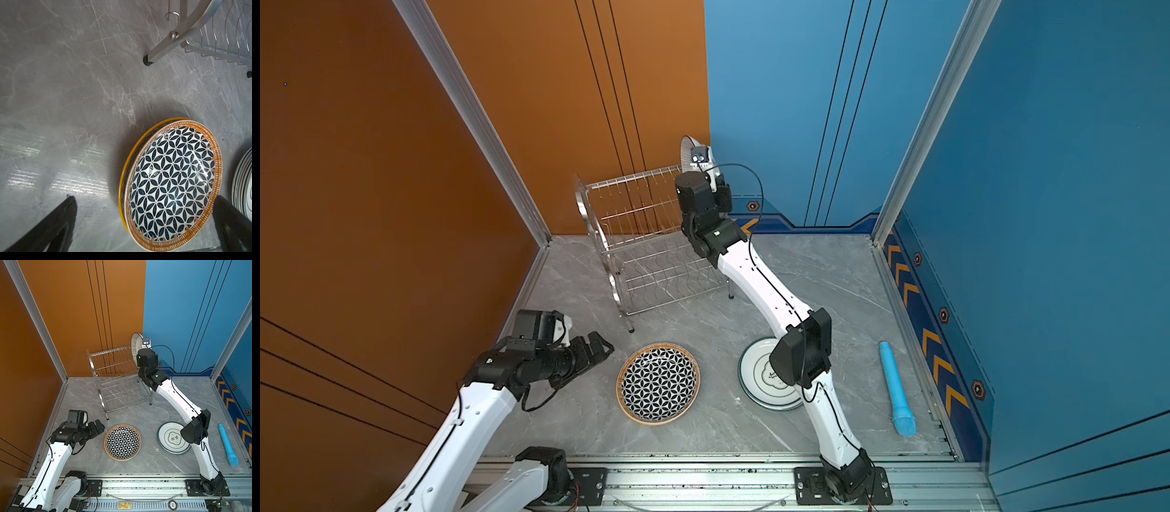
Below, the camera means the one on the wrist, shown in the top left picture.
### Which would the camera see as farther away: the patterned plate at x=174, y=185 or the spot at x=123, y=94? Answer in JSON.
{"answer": "patterned plate at x=174, y=185"}

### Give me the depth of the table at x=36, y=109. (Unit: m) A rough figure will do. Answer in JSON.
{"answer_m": 0.19}

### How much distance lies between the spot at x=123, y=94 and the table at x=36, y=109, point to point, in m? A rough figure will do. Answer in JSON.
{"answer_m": 0.11}

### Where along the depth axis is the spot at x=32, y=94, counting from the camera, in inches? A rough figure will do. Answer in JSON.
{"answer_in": 7}

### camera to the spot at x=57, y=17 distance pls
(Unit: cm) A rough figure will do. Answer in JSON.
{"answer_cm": 19}

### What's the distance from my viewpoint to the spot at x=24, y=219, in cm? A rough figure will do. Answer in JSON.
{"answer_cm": 20}

